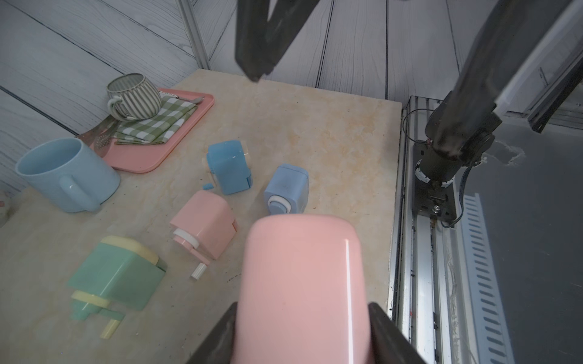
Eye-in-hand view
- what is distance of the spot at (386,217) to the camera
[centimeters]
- roughly 36.1 centimeters
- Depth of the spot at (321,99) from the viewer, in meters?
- roughly 0.596 meters
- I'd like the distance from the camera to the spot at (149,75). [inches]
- roughly 22.7 inches
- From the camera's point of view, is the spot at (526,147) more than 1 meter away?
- no
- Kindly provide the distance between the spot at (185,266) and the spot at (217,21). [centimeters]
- roughly 68.6 centimeters
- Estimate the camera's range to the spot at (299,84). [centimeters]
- roughly 67.5 centimeters
